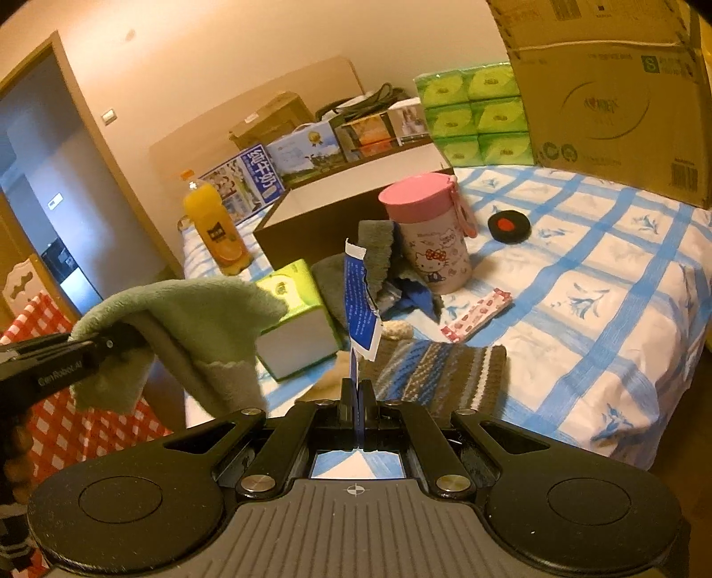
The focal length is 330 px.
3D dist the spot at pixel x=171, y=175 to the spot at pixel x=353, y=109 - 1.1 m
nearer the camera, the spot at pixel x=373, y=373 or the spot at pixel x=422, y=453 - the spot at pixel x=422, y=453
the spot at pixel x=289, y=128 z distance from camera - 1.5 m
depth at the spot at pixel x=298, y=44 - 1.6 m
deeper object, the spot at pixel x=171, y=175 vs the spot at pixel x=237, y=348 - the spot at pixel x=171, y=175
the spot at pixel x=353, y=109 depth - 1.5 m
